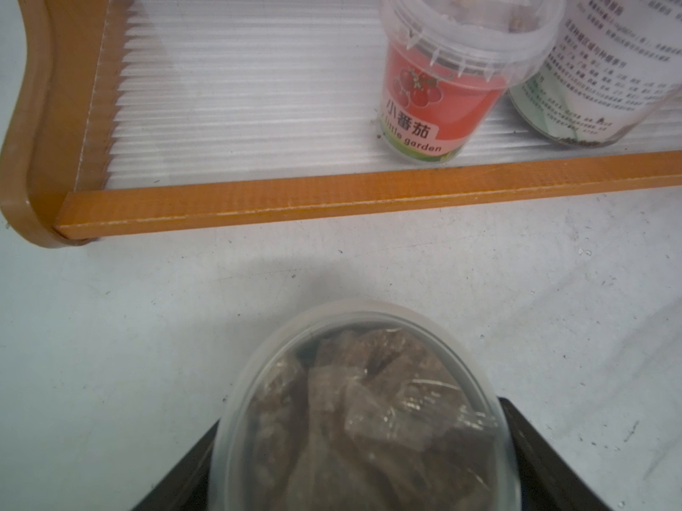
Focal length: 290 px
What distance is the surface at [513, 291] from the camera at?
a) 10.8 cm
b) 15.4 cm
c) 21.9 cm
b) 15.4 cm
what is distance of the surface at [218, 144] to the camera
a) 4.2 cm
b) 6.6 cm
c) 16.3 cm
d) 10.4 cm
c) 16.3 cm
What's the distance between the surface at [513, 291] and the surface at [513, 274]?
a) 2.0 cm
b) 0.9 cm
c) 4.3 cm
b) 0.9 cm
How far back from the lens is the surface at [513, 274]?
a) 31.2 cm
b) 3.9 cm
c) 15.7 cm
d) 7.9 cm
c) 15.7 cm
Tell me how far into the scene the surface at [38, 183] sits, measured from the camera.
a) 2.5 cm
b) 11.5 cm
c) 5.4 cm
d) 1.2 cm
b) 11.5 cm
If I'm looking through this camera, how far away is the surface at [653, 337]?
a) 26.1 cm
b) 15.3 cm
c) 9.0 cm
d) 5.3 cm
b) 15.3 cm
Please report the distance between the lens and the surface at [395, 211].
a) 3.9 cm
b) 16.1 cm
c) 8.0 cm
d) 1.9 cm
b) 16.1 cm
From where this photo was taken, how far away is the surface at [168, 181]?
a) 26.9 cm
b) 15.4 cm
b) 15.4 cm
